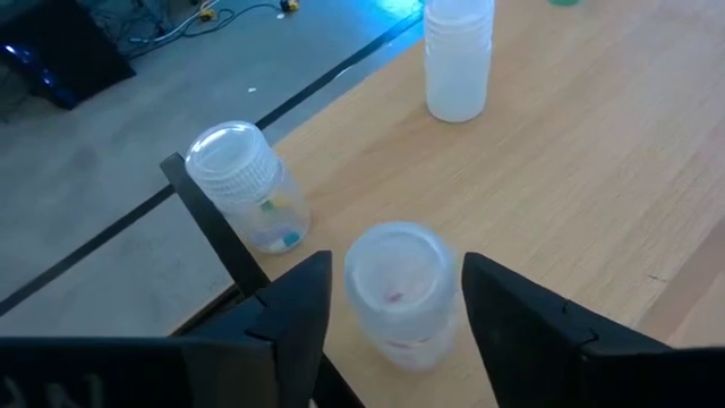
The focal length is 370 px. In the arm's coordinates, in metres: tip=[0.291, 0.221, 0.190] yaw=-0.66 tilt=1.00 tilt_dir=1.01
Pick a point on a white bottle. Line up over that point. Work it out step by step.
White bottle: at (457, 18)
Going straight down, the gripper lands at: (410, 329)
Gap right in the image ≈ 0.034 m
Gap up in the image ≈ 0.115 m
Image right, in the arm's axes = (cos(yaw), sin(yaw)) = (cos(-0.66), sin(-0.66)) = (0.790, -0.613)
Image up, in the arm's axes = (-sin(yaw), cos(yaw)) = (0.613, 0.790)
Move = gap right * image right + gap up * image up = 0.034 * (0.790, -0.613) + 0.115 * (0.613, 0.790) = (0.097, 0.070) m
Target = tip + move = (0.291, 0.221) + (0.097, 0.070) = (0.388, 0.291) m
Distance to move = sqrt(0.097^2 + 0.070^2) = 0.120 m
Lined up already (within 0.02 m)? 0.120 >= 0.02, so no
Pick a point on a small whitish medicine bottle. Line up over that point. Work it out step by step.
Small whitish medicine bottle: at (240, 175)
Going straight down, the gripper lands at: (410, 329)
Gap right in the image ≈ -0.058 m
Gap up in the image ≈ 0.042 m
Image right, in the arm's axes = (cos(yaw), sin(yaw)) = (cos(-0.66), sin(-0.66)) = (0.790, -0.613)
Image up, in the arm's axes = (-sin(yaw), cos(yaw)) = (0.613, 0.790)
Move = gap right * image right + gap up * image up = -0.058 * (0.790, -0.613) + 0.042 * (0.613, 0.790) = (-0.020, 0.069) m
Target = tip + move = (0.291, 0.221) + (-0.020, 0.069) = (0.271, 0.290) m
Distance to move = sqrt((-0.020)^2 + 0.069^2) = 0.072 m
Lined up already (within 0.02 m)? 0.072 >= 0.02, so no
